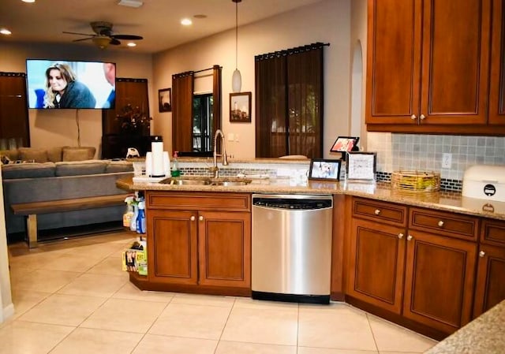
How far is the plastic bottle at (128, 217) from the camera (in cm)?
374.0
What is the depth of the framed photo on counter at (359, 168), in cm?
353.5
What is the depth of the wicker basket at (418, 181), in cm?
315.2
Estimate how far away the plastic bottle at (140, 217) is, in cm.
359.4
